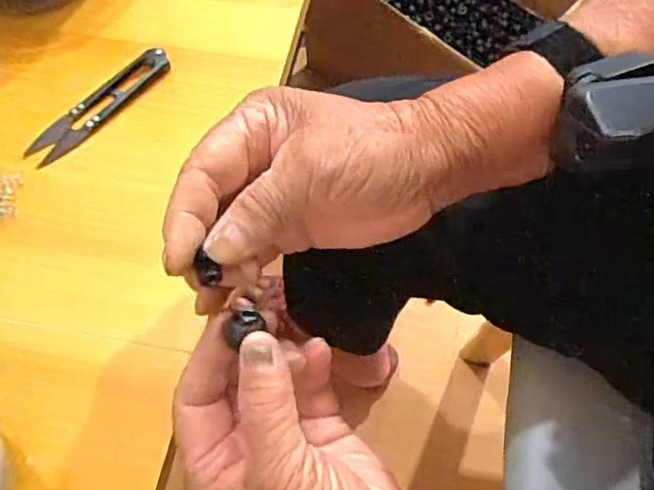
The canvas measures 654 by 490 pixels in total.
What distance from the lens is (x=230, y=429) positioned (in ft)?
0.852

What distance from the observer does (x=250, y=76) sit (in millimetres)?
380

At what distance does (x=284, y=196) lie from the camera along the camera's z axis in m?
0.233

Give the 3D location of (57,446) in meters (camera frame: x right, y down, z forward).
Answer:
(-0.124, 0.093, 0.280)

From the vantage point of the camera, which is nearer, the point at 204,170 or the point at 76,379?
the point at 204,170

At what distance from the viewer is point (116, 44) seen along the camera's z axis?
1.300ft

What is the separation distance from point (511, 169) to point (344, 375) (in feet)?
1.716

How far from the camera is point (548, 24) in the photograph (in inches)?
34.84

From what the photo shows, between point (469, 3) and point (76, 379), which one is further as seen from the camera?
point (469, 3)

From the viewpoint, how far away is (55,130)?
0.362 m

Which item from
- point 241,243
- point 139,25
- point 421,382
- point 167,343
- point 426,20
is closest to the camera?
point 241,243

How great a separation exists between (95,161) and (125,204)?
35mm

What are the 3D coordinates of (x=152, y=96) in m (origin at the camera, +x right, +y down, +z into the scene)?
(-0.108, -0.091, 0.374)

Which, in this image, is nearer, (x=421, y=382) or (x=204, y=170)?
(x=204, y=170)

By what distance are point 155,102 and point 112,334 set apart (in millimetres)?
148

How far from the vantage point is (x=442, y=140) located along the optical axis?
0.255m

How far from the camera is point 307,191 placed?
234mm

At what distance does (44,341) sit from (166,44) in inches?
7.98

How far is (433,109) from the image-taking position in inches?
10.11

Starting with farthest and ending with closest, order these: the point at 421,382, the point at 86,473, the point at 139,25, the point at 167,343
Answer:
the point at 421,382
the point at 139,25
the point at 167,343
the point at 86,473

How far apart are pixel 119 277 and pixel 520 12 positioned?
816mm

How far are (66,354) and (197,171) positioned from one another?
0.424 ft

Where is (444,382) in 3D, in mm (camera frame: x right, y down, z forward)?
(154, 180, 795)
